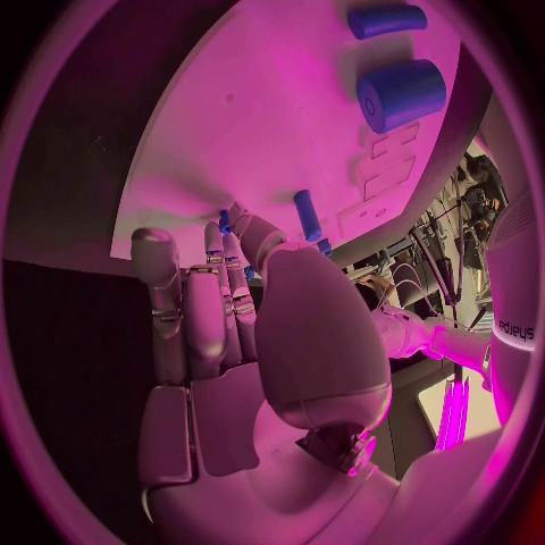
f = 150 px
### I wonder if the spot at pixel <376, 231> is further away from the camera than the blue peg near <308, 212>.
Yep

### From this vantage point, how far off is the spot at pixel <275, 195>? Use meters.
0.148 meters or so.

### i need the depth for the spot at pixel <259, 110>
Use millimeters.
Estimated at 73 millimeters.

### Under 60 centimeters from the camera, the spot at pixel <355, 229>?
Yep

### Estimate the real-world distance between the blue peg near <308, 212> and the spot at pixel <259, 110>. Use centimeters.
I'd say 8.0 centimeters.

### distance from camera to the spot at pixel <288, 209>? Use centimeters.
Roughly 17.3 centimeters.

